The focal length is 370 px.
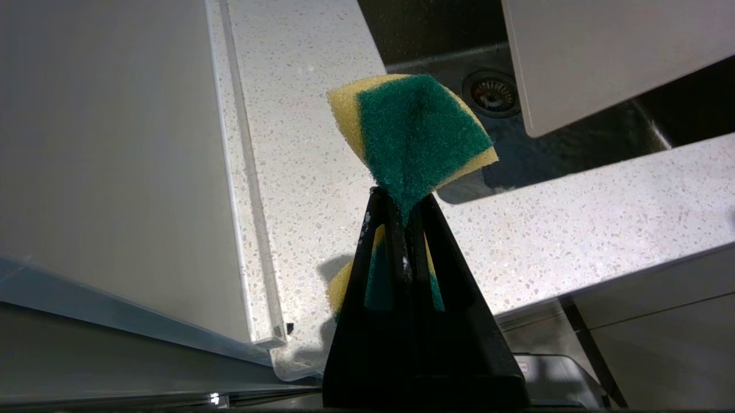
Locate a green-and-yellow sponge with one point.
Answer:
(419, 132)

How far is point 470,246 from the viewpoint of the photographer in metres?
0.314
